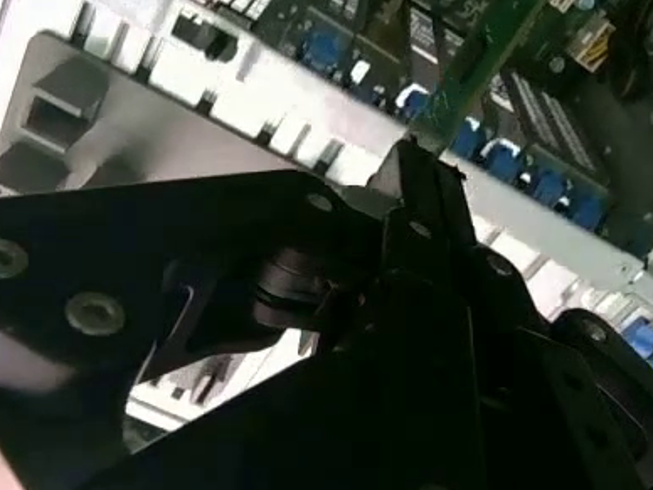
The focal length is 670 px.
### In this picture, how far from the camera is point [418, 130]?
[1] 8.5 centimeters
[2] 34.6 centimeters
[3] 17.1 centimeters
[3] 17.1 centimeters

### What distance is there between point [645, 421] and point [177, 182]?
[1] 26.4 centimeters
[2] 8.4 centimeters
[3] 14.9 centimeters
[2] 8.4 centimeters

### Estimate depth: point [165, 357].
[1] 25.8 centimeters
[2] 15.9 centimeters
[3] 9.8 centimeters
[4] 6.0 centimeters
[3] 9.8 centimeters

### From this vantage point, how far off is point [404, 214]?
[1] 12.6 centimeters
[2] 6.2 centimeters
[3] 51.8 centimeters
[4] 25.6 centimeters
[1] 12.6 centimeters

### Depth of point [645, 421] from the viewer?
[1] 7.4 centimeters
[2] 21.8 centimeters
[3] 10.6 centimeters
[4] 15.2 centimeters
[3] 10.6 centimeters

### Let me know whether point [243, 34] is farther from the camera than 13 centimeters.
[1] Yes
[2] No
[1] Yes

